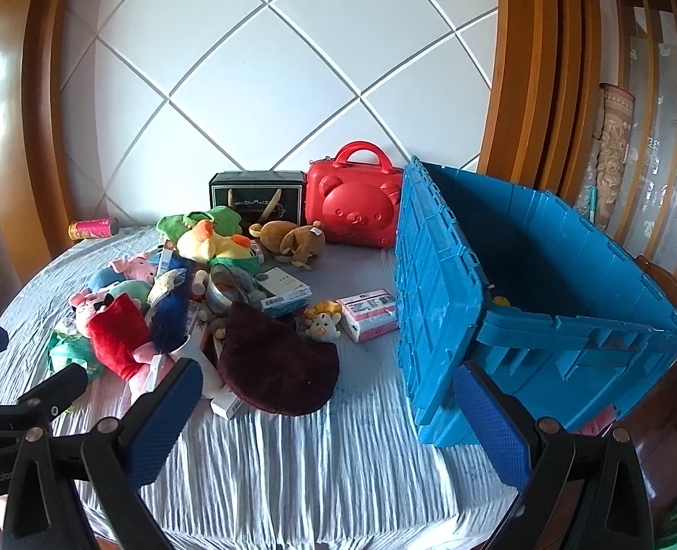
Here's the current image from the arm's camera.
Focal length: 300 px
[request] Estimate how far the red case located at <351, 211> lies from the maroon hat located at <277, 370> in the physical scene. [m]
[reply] 0.506m
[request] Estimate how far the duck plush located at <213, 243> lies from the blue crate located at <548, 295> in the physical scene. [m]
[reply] 0.746m
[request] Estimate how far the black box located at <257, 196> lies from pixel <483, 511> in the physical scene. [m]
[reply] 0.881m
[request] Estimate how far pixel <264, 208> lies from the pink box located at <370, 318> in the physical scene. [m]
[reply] 0.473m
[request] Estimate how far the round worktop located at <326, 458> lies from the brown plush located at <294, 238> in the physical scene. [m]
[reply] 0.497m
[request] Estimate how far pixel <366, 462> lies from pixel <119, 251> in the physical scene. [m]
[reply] 0.882m
